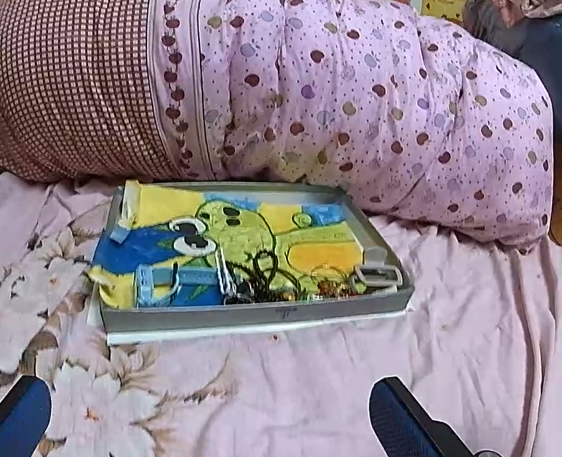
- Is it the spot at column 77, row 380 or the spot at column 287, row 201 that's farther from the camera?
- the spot at column 287, row 201
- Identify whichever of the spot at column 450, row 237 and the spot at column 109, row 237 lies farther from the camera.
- the spot at column 450, row 237
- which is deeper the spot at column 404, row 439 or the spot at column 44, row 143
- the spot at column 44, row 143
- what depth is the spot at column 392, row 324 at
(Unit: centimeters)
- 41.9 cm
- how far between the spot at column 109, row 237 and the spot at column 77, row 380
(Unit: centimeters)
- 19.6 cm
